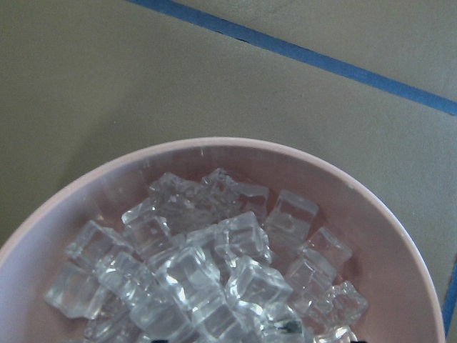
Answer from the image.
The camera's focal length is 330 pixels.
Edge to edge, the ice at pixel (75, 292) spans 2.8 centimeters.
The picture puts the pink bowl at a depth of 16.4 centimeters.
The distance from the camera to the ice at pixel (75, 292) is 17.2 centimeters.
